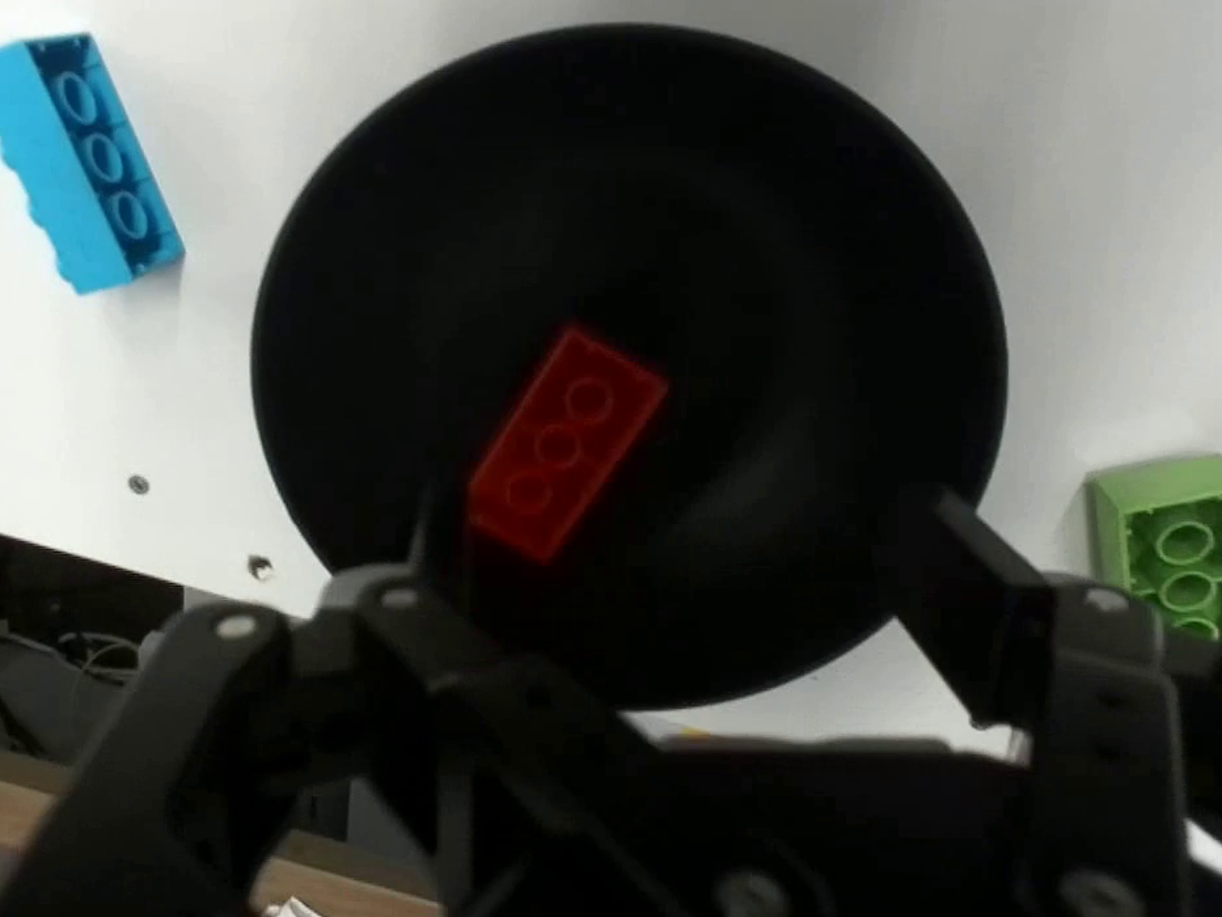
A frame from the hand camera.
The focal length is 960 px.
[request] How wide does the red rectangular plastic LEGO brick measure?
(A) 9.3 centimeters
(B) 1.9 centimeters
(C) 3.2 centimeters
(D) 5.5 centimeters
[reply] C
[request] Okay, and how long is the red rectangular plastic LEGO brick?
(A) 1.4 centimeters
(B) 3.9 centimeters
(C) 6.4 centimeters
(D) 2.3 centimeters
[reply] C
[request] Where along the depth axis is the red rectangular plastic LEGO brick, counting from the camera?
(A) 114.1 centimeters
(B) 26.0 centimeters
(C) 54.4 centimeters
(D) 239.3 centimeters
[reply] B
